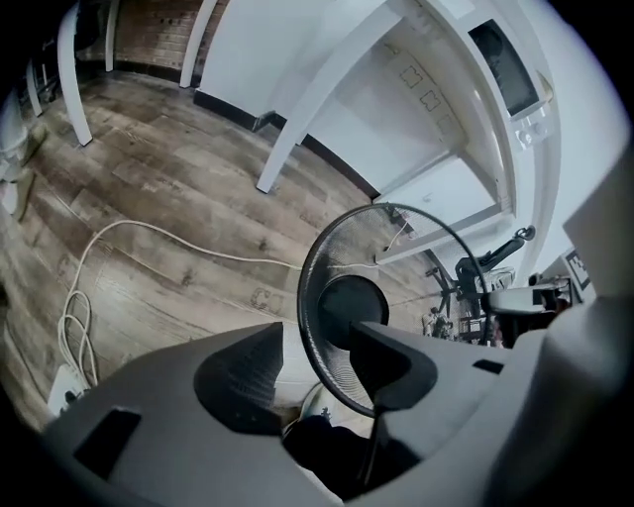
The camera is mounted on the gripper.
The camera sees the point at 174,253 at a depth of 0.336 m.
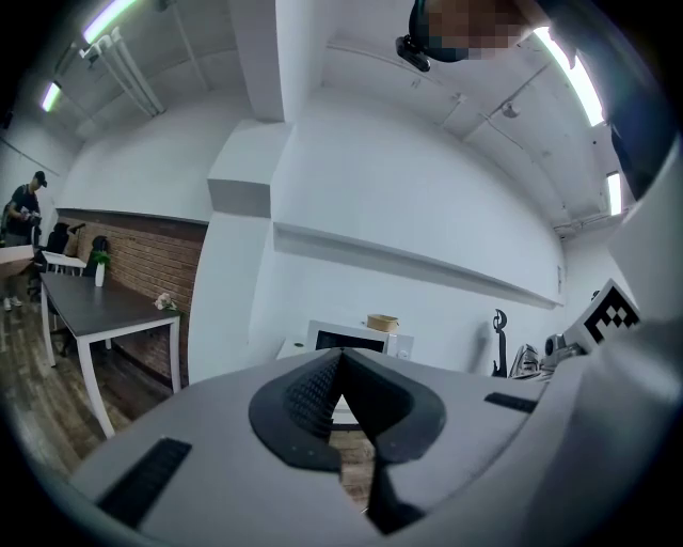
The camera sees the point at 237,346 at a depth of 0.784 m.
